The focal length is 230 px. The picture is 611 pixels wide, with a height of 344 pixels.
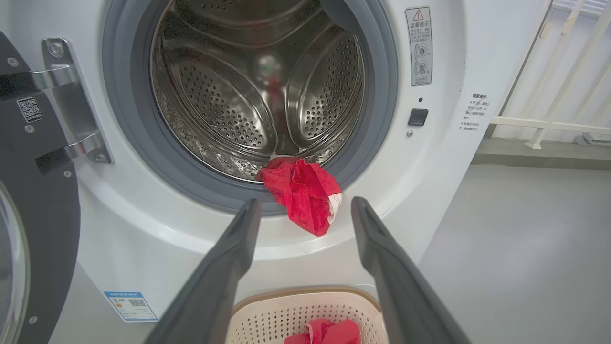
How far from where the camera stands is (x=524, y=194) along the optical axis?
0.965 meters

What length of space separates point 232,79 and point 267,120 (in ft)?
0.439

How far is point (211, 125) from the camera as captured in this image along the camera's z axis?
2.013 ft

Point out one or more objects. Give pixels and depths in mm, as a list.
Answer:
- cream basket (287,309): 429 mm
- white washing machine (444,157): 305 mm
- red clothes (303,190): 326 mm

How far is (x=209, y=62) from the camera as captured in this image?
21.18 inches

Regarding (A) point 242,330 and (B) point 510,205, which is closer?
(A) point 242,330

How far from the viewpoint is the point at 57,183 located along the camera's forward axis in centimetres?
21.9

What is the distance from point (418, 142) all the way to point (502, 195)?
961 mm

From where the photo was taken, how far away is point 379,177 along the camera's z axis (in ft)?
1.095

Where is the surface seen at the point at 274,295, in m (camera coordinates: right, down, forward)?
(-0.052, 0.226, 0.405)

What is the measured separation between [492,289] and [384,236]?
75.5 centimetres

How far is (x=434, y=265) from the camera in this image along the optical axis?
0.643m

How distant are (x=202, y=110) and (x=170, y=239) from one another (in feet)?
1.204

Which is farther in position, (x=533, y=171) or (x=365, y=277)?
(x=533, y=171)

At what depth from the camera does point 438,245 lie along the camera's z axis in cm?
70.6

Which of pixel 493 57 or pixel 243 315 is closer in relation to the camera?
pixel 493 57

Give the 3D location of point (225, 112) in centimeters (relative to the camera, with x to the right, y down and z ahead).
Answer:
(-20.9, -14.4, 61.1)

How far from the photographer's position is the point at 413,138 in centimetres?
30.5
